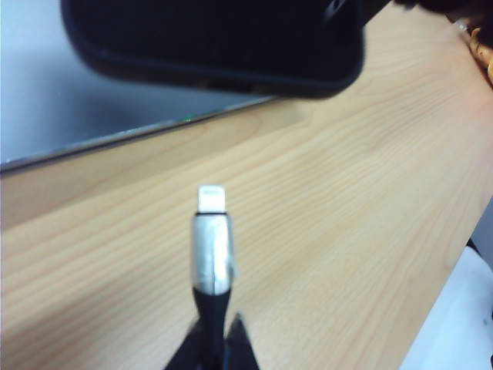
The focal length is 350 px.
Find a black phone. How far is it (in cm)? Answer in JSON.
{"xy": [296, 48], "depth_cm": 9.6}
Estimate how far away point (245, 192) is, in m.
0.216
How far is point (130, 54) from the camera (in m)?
0.080
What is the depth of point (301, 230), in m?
0.233
